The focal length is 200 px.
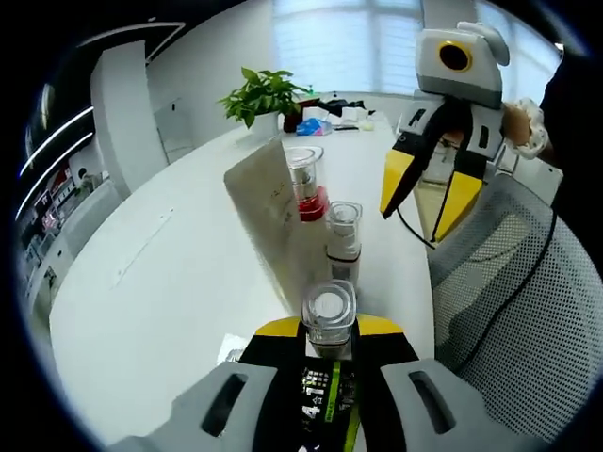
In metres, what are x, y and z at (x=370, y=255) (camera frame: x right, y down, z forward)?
(0.070, 0.034, 0.272)

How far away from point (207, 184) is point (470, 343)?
684mm

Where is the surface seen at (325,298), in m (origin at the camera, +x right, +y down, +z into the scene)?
(0.003, 0.036, 0.102)

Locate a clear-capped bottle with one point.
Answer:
(329,317)

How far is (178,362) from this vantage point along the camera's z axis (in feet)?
0.517

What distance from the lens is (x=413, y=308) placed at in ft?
0.670

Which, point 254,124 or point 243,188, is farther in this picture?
point 254,124

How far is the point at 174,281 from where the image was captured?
0.837 ft

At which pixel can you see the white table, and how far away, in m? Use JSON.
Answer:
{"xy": [161, 273], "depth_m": 0.266}

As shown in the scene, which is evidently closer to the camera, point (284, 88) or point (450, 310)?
point (450, 310)

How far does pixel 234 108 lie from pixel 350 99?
4.695 feet

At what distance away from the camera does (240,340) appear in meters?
0.188

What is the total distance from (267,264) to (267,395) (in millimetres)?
72

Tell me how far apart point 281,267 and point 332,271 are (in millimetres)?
76

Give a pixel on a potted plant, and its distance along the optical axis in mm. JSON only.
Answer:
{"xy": [267, 94], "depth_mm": 686}

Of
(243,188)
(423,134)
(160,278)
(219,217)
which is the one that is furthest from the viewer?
(219,217)

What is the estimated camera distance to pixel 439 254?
24.4 cm

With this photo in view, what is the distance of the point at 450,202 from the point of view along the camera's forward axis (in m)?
0.100

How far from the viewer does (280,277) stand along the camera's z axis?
0.119 metres

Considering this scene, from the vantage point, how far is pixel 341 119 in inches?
38.87
